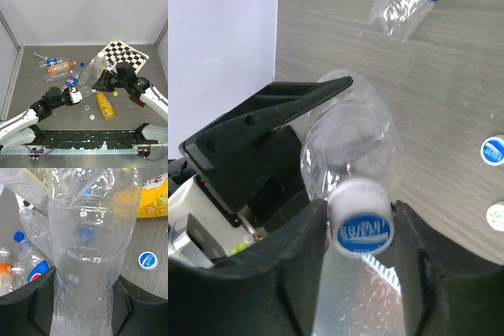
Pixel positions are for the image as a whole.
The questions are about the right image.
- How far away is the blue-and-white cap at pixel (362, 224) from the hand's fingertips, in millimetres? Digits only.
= 19
